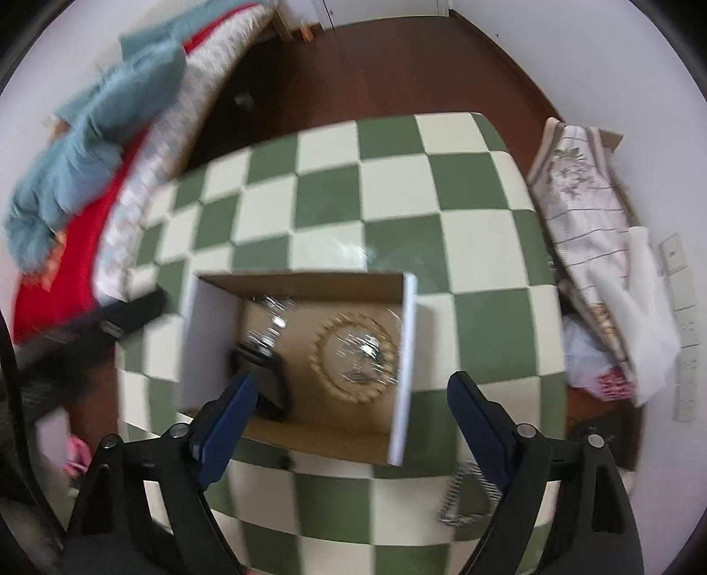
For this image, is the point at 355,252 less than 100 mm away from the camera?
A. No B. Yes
A
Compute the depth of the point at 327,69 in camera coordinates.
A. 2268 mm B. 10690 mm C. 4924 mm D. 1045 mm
D
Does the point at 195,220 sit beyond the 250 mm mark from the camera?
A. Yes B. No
A
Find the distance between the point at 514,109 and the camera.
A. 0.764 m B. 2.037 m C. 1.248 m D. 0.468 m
A
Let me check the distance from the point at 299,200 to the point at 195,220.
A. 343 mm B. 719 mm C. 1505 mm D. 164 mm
D
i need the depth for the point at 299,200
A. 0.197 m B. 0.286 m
B
